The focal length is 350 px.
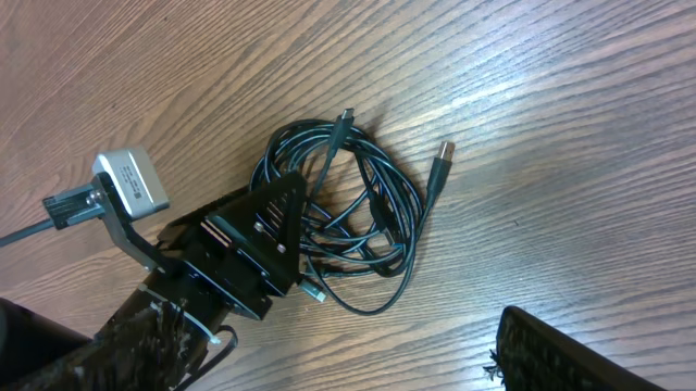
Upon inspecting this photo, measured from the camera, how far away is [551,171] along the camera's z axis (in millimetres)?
241

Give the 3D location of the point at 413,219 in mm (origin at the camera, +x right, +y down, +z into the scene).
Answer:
(53, 20, 273)

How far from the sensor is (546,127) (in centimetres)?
23.7

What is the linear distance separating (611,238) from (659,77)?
0.337 feet

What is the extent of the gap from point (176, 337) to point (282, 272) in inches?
5.11

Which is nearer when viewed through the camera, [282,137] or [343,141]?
[343,141]

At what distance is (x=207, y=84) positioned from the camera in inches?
13.66

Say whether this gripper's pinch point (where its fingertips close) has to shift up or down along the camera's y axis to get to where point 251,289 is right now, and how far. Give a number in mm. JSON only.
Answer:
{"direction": "down", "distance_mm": 24}

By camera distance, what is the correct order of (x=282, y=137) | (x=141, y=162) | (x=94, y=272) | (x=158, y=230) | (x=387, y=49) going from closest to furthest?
(x=141, y=162), (x=387, y=49), (x=282, y=137), (x=158, y=230), (x=94, y=272)

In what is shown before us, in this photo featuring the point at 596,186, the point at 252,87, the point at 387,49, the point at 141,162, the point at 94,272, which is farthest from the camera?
the point at 94,272

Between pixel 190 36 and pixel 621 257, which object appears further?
pixel 190 36

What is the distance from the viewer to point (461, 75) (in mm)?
253

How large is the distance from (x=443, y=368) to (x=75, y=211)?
0.964 feet

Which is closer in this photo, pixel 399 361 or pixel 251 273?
pixel 251 273

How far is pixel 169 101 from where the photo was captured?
37.3cm

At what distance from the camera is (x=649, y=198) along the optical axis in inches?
8.71

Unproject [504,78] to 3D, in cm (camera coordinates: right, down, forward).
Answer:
(11.0, -7.9, 24.2)

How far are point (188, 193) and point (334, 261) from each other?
18.3 cm

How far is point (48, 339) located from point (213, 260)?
8.5cm

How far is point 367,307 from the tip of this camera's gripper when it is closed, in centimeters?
23.6

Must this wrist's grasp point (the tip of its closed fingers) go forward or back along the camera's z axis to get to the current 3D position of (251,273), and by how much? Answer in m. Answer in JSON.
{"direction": "forward", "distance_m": 0.124}

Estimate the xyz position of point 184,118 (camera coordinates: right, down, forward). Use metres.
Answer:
(-0.168, -0.078, 0.368)

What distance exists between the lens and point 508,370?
88 millimetres

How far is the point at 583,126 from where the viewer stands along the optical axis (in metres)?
0.229

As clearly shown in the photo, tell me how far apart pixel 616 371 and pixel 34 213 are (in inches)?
27.30

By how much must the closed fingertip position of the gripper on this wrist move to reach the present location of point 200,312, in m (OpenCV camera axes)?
(-0.085, 0.036, 0.113)

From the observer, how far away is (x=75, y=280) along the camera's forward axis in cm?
51.2
